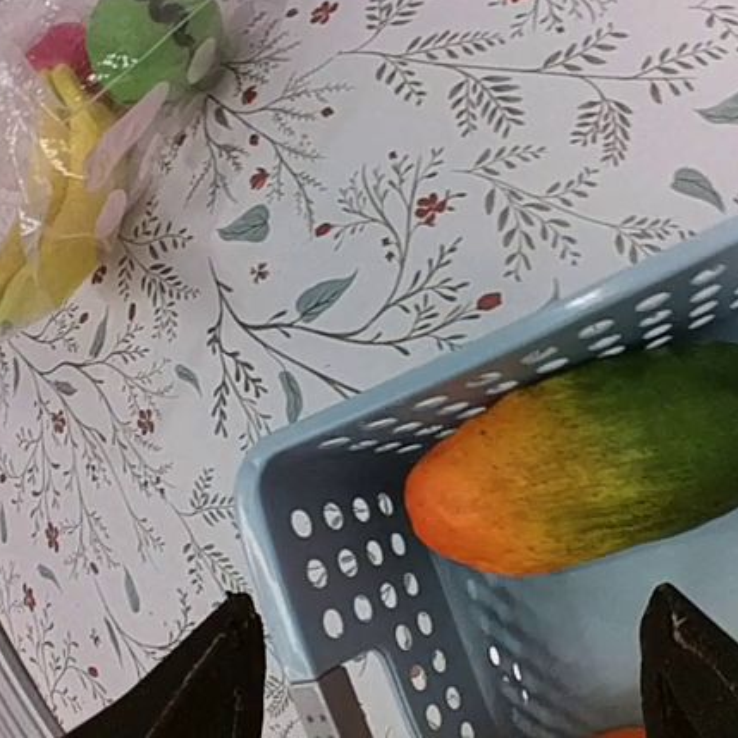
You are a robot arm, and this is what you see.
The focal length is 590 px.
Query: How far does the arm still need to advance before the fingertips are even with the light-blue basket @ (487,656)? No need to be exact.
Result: Roughly 2 inches
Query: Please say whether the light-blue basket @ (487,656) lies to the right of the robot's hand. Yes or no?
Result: Yes
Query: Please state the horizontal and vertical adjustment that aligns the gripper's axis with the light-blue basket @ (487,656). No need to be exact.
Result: Right 1 inch, then down 4 inches
